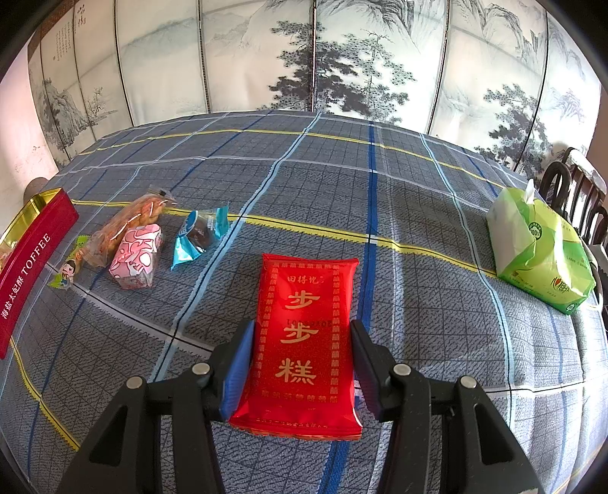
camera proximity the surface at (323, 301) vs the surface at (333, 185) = The surface at (323, 301)
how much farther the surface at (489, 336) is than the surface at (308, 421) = 27 mm
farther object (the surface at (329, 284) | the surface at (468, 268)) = The surface at (468, 268)
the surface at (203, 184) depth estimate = 224 mm
